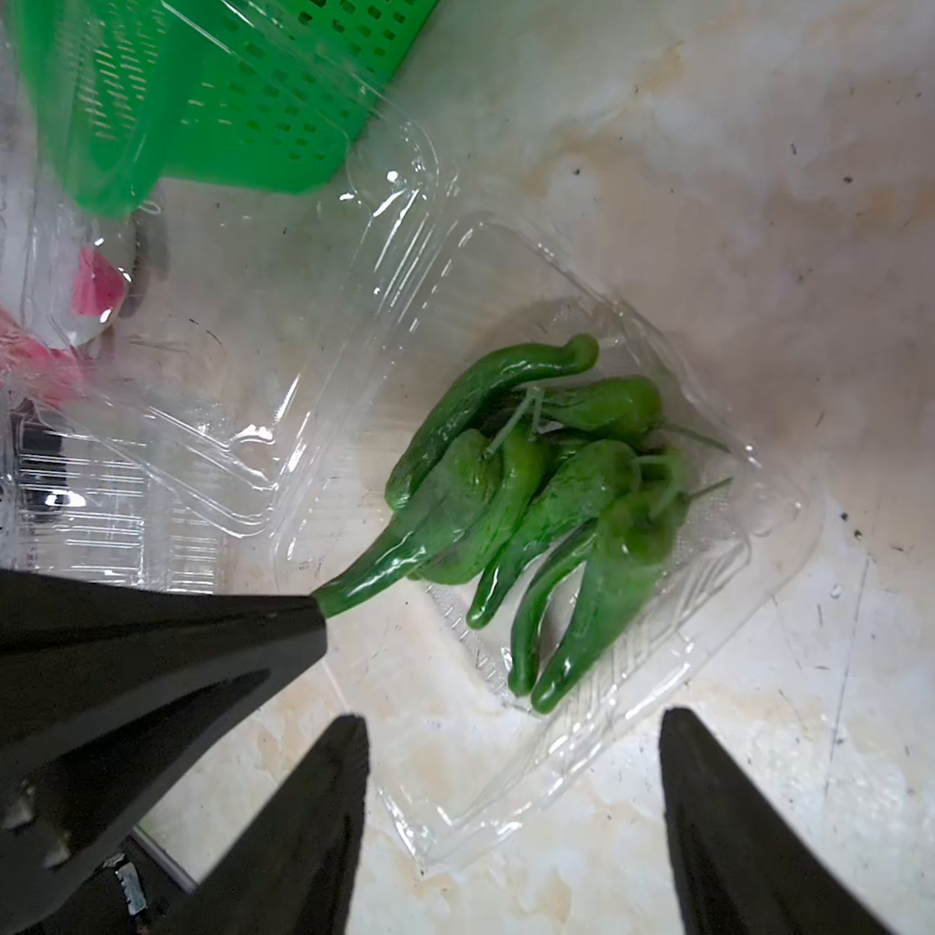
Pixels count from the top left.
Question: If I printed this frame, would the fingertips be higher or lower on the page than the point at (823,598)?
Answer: Lower

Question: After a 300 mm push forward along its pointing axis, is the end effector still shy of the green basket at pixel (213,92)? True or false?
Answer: False

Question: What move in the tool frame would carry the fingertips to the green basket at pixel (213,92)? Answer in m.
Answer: Left 0.106 m, then up 0.114 m, then forward 0.159 m

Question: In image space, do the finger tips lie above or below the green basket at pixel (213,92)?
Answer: Below

